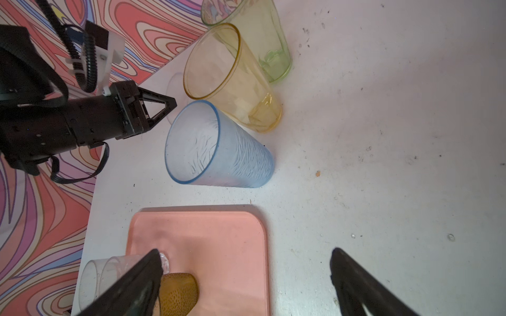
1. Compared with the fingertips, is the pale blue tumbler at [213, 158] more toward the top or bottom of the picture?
Top.
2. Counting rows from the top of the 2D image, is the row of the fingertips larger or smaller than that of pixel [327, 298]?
Smaller.
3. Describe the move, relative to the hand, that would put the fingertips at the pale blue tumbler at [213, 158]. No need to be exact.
Left: 2 cm, up: 2 cm and forward: 8 cm.
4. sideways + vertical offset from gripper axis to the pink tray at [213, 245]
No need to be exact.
Left: 5 cm and down: 17 cm.
